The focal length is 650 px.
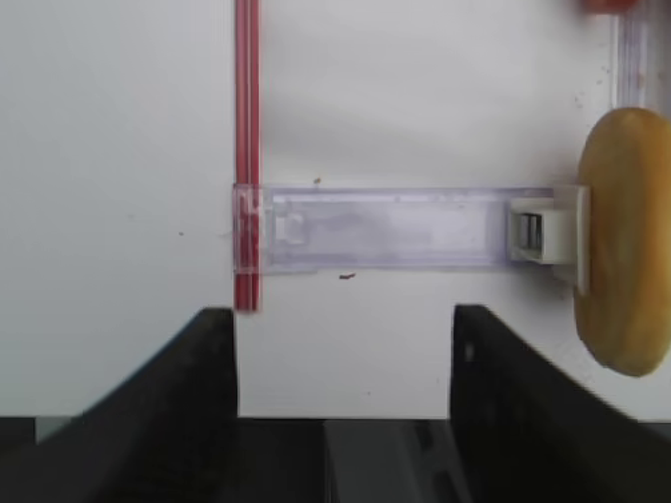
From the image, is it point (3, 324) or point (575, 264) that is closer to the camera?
point (575, 264)

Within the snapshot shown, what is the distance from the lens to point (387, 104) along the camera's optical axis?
28.2 cm

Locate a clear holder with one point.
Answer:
[379,230]

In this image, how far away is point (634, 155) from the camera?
20.9cm

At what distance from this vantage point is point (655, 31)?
278 mm

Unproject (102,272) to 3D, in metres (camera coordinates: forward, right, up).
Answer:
(0.291, -0.103, -0.009)

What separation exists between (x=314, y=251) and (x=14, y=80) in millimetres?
149

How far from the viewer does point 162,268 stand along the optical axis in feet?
0.956

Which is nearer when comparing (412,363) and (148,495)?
(148,495)

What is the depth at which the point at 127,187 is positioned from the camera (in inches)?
11.27

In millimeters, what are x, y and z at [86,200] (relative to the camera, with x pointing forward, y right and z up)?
(287, -109, 22)

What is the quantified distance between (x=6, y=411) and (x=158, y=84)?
16.0 centimetres

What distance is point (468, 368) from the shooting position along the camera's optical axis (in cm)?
10.6

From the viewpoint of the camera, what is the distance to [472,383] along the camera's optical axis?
0.341 ft

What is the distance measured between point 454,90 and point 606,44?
0.226 feet

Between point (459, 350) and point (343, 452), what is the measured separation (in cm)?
20.9

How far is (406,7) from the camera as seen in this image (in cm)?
27.7

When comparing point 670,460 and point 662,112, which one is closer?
point 670,460
